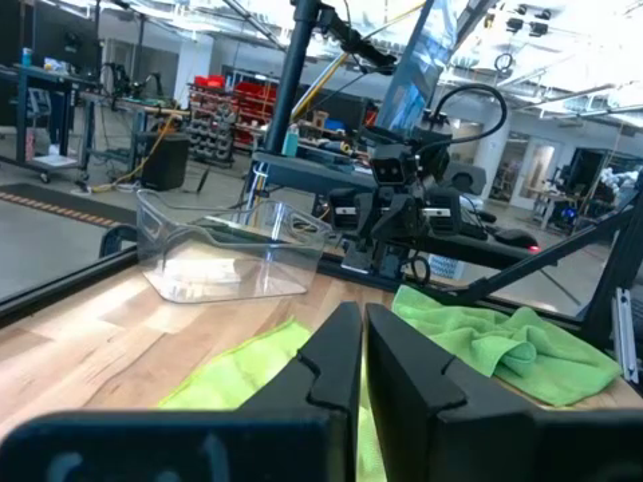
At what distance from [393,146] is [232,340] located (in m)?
0.338

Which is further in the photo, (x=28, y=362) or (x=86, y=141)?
(x=86, y=141)

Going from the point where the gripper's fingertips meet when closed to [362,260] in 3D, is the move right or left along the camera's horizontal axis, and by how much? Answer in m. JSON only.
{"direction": "right", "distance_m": 0.050}

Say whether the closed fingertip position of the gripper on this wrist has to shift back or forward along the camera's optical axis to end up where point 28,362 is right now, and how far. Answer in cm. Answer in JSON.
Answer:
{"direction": "forward", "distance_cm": 20.0}

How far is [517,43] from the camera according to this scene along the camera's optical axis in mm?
3675

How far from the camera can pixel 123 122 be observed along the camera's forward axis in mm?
3884

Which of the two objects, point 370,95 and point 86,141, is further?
point 370,95

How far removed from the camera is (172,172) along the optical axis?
11.815ft

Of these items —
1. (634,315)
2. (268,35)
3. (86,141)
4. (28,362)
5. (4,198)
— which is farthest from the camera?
(268,35)

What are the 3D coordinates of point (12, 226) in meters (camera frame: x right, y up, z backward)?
(-1.576, 0.072, -2.197)

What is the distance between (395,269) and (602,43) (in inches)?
156.64

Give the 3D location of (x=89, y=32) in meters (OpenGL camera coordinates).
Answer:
(-1.900, 1.703, -3.531)

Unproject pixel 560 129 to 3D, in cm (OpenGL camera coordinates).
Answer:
(208.3, 97.5, -375.5)

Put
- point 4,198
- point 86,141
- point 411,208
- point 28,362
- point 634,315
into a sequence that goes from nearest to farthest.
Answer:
1. point 28,362
2. point 411,208
3. point 634,315
4. point 4,198
5. point 86,141

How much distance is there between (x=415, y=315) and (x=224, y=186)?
3.333 m

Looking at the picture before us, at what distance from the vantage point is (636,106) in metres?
3.539

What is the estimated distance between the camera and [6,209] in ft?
7.759

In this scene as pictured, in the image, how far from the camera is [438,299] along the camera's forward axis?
24.91 inches

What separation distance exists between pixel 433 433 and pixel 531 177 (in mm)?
3938

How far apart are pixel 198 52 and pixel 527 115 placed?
3.070 metres

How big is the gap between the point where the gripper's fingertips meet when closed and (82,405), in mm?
261

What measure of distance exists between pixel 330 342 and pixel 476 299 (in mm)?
613

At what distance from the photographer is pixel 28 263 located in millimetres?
1940

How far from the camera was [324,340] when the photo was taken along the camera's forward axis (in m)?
0.081

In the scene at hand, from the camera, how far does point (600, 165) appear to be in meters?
3.431

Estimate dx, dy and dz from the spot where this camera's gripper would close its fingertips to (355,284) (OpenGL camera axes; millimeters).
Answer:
(34, -36, -454)

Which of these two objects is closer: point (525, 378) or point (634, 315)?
point (525, 378)
